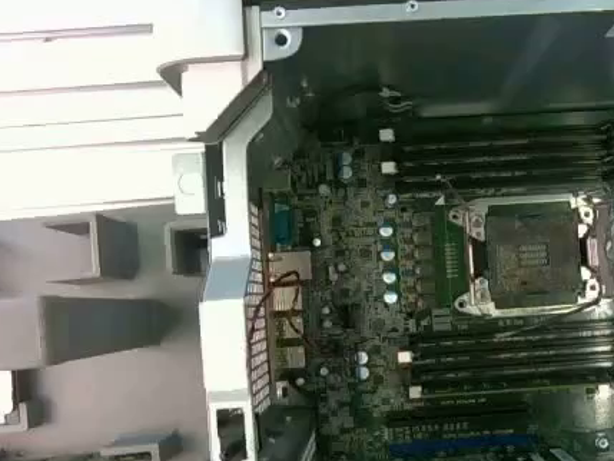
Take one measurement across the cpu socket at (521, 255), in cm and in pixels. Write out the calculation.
Real size ~ 7.8 cm
Opposite edges: (467, 259), (589, 251)
Size in the image = sqrt((589 - 467)**2 + (259 - 251)**2) = 122 px
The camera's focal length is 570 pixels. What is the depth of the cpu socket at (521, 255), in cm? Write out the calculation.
Depth = focal length * real size / size in the image = 570 * 7.8 / 122 = 36.4 cm
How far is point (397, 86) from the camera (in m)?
0.31
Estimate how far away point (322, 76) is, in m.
0.29
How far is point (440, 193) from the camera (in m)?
0.36
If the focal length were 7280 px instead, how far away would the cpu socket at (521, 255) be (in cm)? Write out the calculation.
Depth = focal length * real size / size in the image = 7280 * 7.8 / 122 = 465.4 cm
